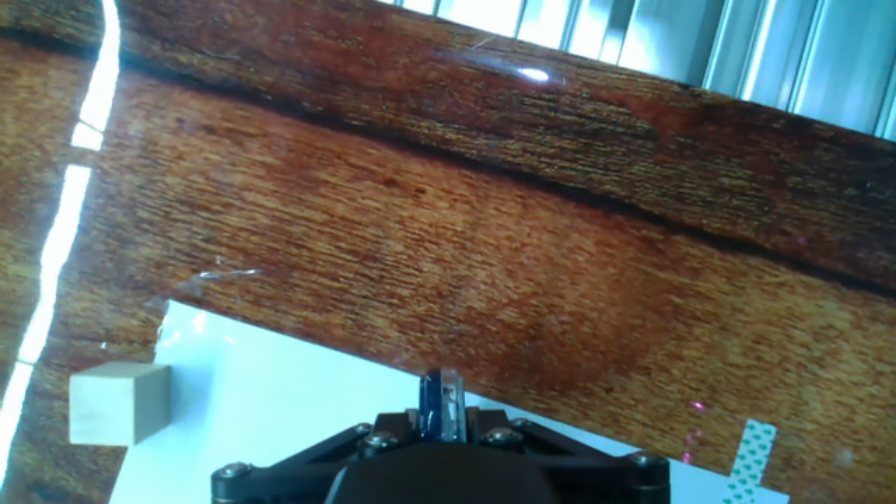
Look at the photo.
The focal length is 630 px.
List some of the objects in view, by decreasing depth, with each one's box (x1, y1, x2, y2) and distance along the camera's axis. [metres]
- white paper sheet: [111, 302, 727, 504]; 0.300 m
- patterned washi tape strip: [722, 419, 777, 504]; 0.282 m
- white cube block: [70, 363, 171, 447]; 0.273 m

